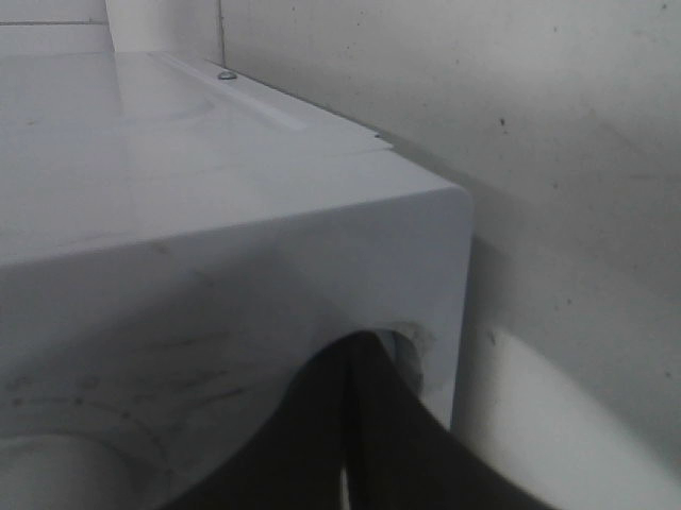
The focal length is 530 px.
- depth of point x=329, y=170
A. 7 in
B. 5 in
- B.
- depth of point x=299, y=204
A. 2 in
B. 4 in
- B.
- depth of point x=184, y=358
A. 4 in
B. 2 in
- A.
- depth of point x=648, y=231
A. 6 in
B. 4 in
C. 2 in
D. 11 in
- B.
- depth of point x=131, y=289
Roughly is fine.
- 3 in
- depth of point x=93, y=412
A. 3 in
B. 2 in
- A.
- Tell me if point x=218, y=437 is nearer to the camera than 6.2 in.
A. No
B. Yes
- B.
